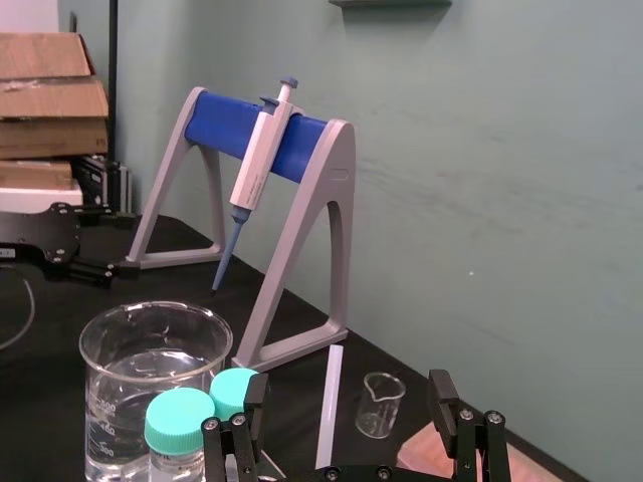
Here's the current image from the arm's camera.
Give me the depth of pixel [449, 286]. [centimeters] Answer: approx. 72.6cm
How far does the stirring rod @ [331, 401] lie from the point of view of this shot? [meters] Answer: approx. 0.189m
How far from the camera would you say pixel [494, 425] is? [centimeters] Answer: approx. 14.6cm
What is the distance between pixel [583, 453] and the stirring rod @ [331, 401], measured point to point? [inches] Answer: approx. 24.5in
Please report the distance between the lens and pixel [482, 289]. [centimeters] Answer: approx. 68.4cm
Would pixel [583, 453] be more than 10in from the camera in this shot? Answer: yep
